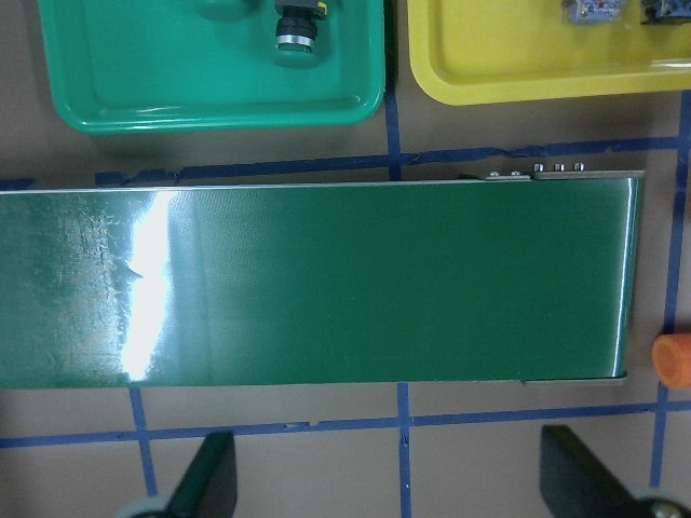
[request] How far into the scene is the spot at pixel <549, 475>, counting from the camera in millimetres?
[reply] That's 140 millimetres.
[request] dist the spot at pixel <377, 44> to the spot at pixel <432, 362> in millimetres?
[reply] 239 millimetres or so.
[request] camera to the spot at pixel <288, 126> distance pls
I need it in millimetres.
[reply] It's roughly 383 millimetres from the lens.
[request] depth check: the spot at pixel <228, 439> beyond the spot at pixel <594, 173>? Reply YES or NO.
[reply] NO
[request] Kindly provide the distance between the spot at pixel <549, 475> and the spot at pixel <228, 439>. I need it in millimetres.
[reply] About 90 millimetres apart.
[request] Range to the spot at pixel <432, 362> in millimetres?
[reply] Its depth is about 375 millimetres.
